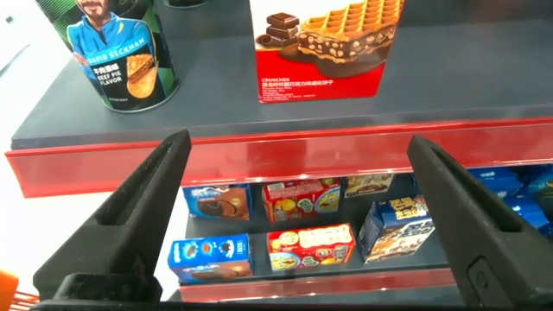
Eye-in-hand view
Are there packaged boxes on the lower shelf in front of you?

Yes, there are.

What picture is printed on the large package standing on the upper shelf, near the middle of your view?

It shows a waffle-patterned wafer with chocolate pieces beside it.

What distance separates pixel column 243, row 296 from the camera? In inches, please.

I'd say 21.2 in.

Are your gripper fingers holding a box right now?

No, they're empty.

